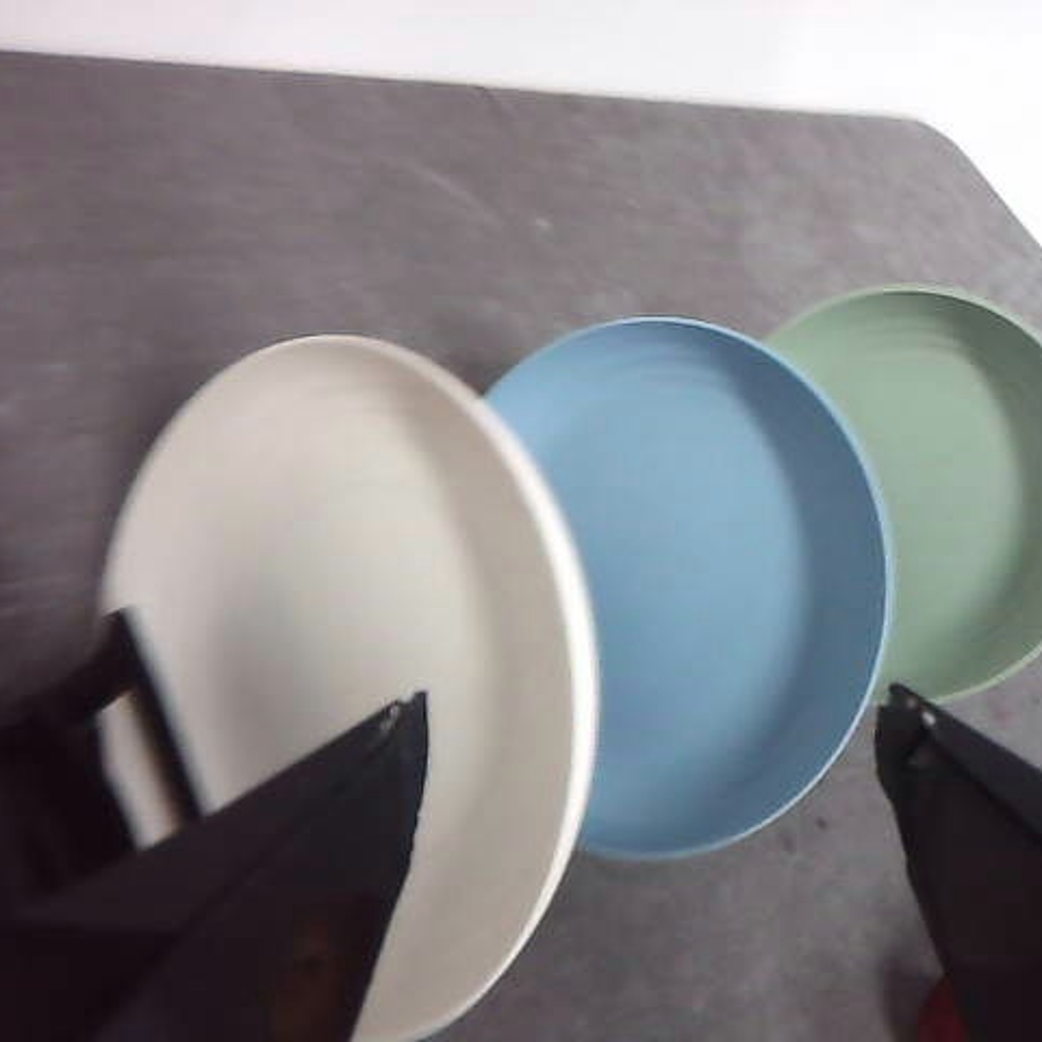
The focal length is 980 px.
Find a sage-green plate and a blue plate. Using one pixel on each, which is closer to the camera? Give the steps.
Sage-green plate: at (975, 428), depth ≈ 46.9 cm
Blue plate: at (715, 489), depth ≈ 38.8 cm
Comparison: 38.8 < 46.9
Closer to the camera: blue plate
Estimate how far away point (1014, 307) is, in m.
0.882
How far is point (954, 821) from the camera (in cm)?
10.8
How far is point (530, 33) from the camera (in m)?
0.689
